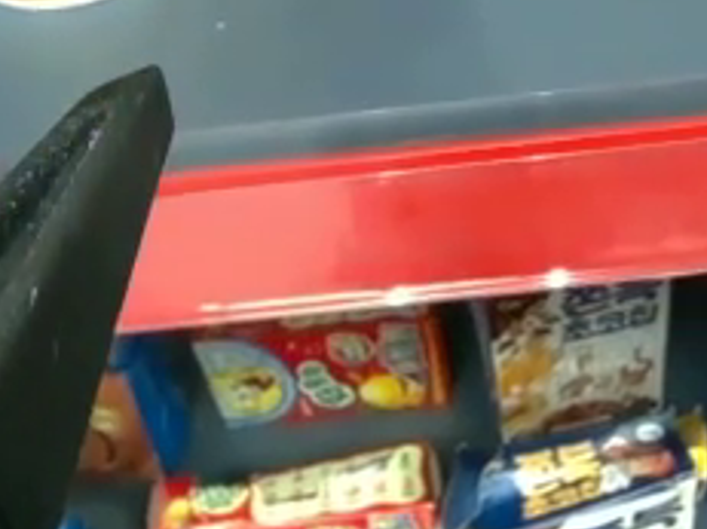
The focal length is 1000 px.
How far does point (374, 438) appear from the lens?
0.682 meters

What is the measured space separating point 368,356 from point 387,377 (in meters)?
0.025

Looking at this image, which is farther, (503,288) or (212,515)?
(212,515)

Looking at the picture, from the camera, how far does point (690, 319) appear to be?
26.91 inches

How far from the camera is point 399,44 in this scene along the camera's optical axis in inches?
10.67

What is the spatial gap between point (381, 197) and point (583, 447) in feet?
0.889

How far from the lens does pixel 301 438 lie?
68.6 centimetres

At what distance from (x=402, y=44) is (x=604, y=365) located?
1.260ft

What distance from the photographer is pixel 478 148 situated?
24.5 centimetres

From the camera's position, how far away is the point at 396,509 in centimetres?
55.9

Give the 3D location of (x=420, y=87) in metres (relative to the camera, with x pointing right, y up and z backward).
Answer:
(0.018, 0.046, -0.256)

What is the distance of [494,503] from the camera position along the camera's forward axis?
1.530ft

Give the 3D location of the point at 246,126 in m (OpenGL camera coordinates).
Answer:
(-0.027, 0.036, -0.258)

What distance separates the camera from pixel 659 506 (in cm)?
46.4

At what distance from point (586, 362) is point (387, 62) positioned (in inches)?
14.93

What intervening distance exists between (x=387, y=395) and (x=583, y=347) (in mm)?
150

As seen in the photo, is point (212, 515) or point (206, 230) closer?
point (206, 230)

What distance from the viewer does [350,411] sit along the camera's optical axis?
2.273 feet

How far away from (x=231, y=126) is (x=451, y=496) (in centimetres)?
27.0

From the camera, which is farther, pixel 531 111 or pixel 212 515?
pixel 212 515

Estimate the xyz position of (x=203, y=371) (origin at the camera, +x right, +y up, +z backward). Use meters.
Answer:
(-0.094, -0.067, -0.670)
